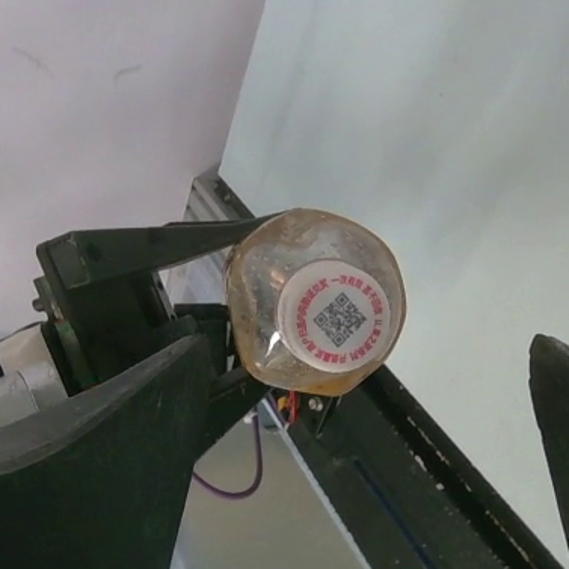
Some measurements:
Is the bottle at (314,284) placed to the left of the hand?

Yes

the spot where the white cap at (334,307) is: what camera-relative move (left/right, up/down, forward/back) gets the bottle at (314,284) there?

0.6 centimetres to the right, 0.7 centimetres down, 0.1 centimetres forward

